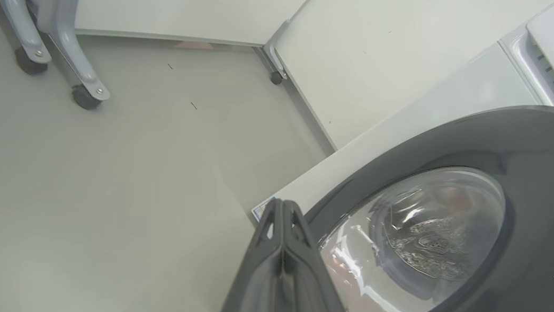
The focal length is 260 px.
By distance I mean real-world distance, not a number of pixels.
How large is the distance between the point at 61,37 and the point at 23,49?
81 mm

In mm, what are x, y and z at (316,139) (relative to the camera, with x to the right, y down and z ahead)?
(200, -82, 1298)

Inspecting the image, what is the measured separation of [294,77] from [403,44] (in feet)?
1.626

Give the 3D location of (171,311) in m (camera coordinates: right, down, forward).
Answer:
(-0.219, 0.323, 0.512)

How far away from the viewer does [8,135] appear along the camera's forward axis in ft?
1.648

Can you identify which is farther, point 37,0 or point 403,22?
point 403,22

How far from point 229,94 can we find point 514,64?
869 mm

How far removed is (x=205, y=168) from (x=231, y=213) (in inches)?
6.08

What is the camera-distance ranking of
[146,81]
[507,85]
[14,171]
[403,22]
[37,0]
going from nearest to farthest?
[507,85] < [14,171] < [37,0] < [146,81] < [403,22]

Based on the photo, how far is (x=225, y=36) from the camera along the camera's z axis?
1.074 metres

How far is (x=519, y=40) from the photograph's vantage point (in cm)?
38.5

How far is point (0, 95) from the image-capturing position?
1.743 feet

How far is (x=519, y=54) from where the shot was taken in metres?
0.384

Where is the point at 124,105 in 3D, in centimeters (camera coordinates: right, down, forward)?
(-40.7, -13.3, 71.7)

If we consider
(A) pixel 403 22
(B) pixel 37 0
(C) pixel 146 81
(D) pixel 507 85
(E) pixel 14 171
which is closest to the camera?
(D) pixel 507 85

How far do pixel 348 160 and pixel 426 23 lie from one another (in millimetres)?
708

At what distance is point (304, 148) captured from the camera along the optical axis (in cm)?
120.0

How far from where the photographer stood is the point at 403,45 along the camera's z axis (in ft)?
3.247

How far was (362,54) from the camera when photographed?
108.4 centimetres

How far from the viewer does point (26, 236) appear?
43.7 centimetres

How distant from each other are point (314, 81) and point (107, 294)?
109.2 centimetres

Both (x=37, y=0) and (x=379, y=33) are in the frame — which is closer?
(x=37, y=0)

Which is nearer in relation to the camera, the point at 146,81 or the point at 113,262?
the point at 113,262
